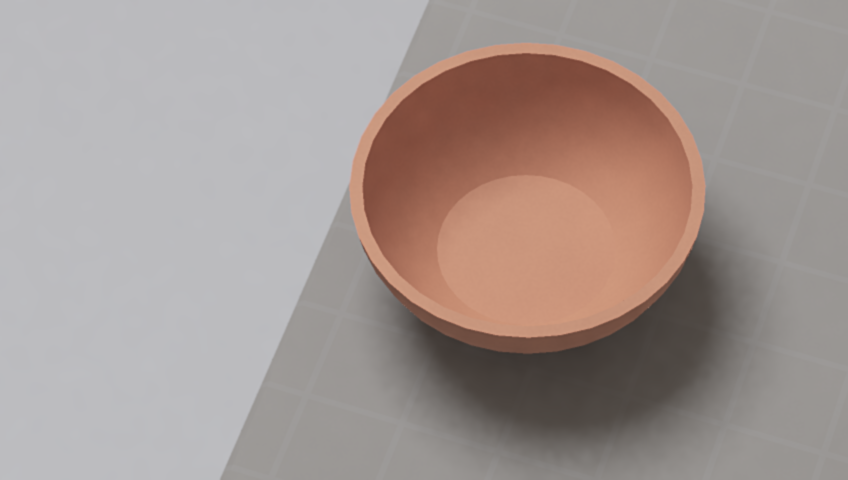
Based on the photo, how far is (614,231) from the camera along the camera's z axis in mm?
836

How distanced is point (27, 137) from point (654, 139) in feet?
3.839

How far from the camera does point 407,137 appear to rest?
0.833 m

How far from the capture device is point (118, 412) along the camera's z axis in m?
1.865

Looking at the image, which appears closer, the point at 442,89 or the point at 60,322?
the point at 442,89

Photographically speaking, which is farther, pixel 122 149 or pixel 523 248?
pixel 122 149

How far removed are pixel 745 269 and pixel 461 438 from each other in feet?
0.270

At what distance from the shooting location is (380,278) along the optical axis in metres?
0.805

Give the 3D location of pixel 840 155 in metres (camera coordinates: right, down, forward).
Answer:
(0.102, -0.021, 0.852)

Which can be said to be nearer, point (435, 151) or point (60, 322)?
point (435, 151)

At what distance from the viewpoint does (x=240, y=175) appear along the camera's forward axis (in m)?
1.949

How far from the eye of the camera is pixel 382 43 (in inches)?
78.63

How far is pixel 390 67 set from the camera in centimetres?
198.8

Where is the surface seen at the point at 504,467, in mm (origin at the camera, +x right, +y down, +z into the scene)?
(19, 53, 806)

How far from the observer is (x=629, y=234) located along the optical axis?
83.3 centimetres

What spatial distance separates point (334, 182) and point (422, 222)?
111.1 centimetres

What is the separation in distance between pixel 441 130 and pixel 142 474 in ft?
3.371
